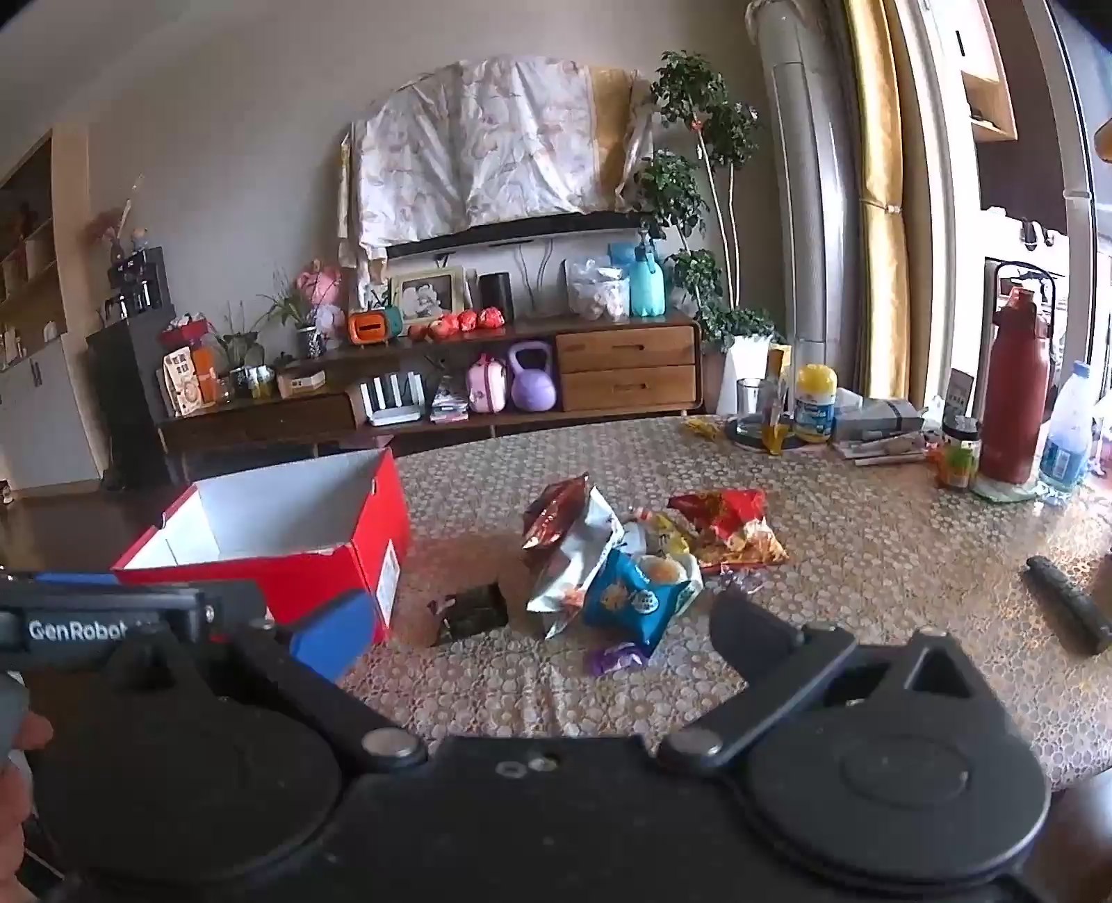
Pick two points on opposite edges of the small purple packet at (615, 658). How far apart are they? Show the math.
True span: about 4.6 cm
Edge pixels: (586, 664), (644, 653)
Span in the image = sqrt((644 - 586)^2 + (664 - 653)^2) = 59 px
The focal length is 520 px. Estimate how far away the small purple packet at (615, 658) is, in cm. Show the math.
Depth = focal length * true span / span in the image = 520 * 4.6 / 59 = 40.5 cm
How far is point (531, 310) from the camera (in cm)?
213.6
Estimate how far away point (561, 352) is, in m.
1.851
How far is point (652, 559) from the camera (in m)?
0.450
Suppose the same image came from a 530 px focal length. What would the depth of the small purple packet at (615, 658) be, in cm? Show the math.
Depth = focal length * true span / span in the image = 530 * 4.6 / 59 = 41.3 cm
